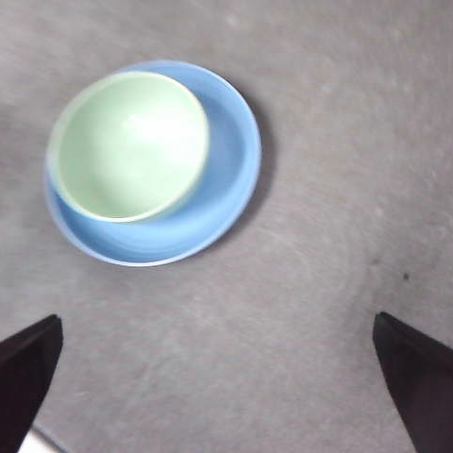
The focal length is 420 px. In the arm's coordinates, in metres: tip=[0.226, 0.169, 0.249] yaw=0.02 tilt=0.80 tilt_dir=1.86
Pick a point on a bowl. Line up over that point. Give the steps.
Bowl: at (131, 147)
Spot straight below the gripper: (293, 374)
Offset right in the image: about -0.137 m
Offset up in the image: about 0.202 m
Image right, in the arm's axes = (cos(yaw), sin(yaw)) = (cos(0.02), sin(0.02)) = (1.000, 0.020)
Image up, in the arm's axes = (-sin(yaw), cos(yaw)) = (-0.020, 1.000)
Move = offset right * image right + offset up * image up = -0.137 * (1.000, 0.020) + 0.202 * (-0.020, 1.000) = (-0.141, 0.199) m
Target = tip + move = (0.226, 0.169) + (-0.141, 0.199) = (0.085, 0.368) m
Length of the move = sqrt((-0.141)^2 + 0.199^2) = 0.244 m
Already lined up (within 0.02 m)? 0.244 >= 0.02, so no
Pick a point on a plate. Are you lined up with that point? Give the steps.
Plate: at (225, 179)
Spot straight below the gripper: (293, 374)
Offset right in the image: about -0.049 m
Offset up in the image: about 0.162 m
Image right, in the arm's axes = (cos(yaw), sin(yaw)) = (cos(0.02), sin(0.02)) = (1.000, 0.020)
Image up, in the arm's axes = (-sin(yaw), cos(yaw)) = (-0.020, 1.000)
Move = offset right * image right + offset up * image up = -0.049 * (1.000, 0.020) + 0.162 * (-0.020, 1.000) = (-0.052, 0.161) m
Target = tip + move = (0.226, 0.169) + (-0.052, 0.161) = (0.174, 0.330) m
Length of the move = sqrt((-0.052)^2 + 0.161^2) = 0.169 m
Lined up (within 0.02 m)? 0.169 >= 0.02, so no
